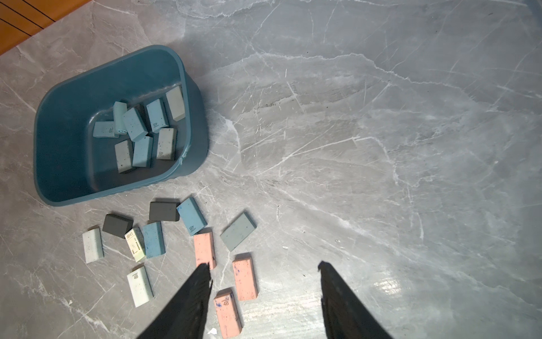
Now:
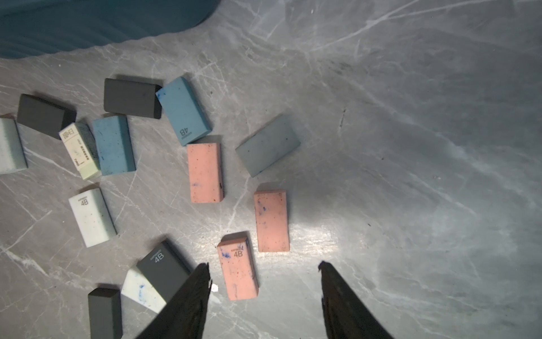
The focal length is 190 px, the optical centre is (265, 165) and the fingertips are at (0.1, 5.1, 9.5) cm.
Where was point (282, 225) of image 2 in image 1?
[250, 281]
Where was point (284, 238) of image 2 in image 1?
[252, 289]
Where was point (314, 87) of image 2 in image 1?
[260, 194]
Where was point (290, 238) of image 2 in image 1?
[258, 289]
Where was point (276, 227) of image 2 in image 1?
[246, 282]
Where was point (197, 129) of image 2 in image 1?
[198, 225]
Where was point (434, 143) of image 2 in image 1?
[331, 220]
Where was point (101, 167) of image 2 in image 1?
[146, 253]
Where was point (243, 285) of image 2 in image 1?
[231, 326]
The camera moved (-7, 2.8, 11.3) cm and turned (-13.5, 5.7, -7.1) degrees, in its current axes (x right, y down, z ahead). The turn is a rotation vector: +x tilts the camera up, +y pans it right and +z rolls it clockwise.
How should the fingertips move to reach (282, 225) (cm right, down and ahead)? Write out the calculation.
Same point in image 1: (250, 281)
Lens distortion: small
With the camera's turn undone = (250, 281) rotated by (13.5, -5.7, 7.1) degrees = (223, 224)
Disparity in x = 223 - 282 = -59 px
Pixels from centre = 223 - 265 = -42 px
Depth = (focal length * move right - pixels from centre * move ahead) / disparity = (190 * (-7) - (-42) * 11.3) / (-59) = (-1330 - (-474.6)) / (-59) = -855.4 / (-59) = 14.5 cm
Right of the camera: about 1.3 cm
Down from the camera: about 4.3 cm
Offset = (right, down, depth) - fingertips = (1.3, 4.3, 14.5) - (0.1, 5.1, 9.5) = (1.2, -0.8, 5.0) cm
Is that point where the fingertips would close? no
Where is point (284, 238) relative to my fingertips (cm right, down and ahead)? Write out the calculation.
Same point in image 1: (252, 289)
Lens distortion: small
With the camera's turn undone = (252, 289) rotated by (13.5, -5.7, 7.1) degrees = (224, 231)
Disparity in x = 224 - 284 = -60 px
Pixels from centre = 224 - 265 = -41 px
Depth = (focal length * move right - pixels from centre * move ahead) / disparity = (190 * (-7) - (-41) * 11.3) / (-60) = (-1330 - (-463.3)) / (-60) = -866.7 / (-60) = 14.4 cm
Right of the camera: about 1.4 cm
Down from the camera: about 5.1 cm
Offset = (right, down, depth) - fingertips = (1.4, 5.1, 14.4) - (0.1, 5.1, 9.5) = (1.3, 0.0, 4.9) cm
Is that point where the fingertips would close? no
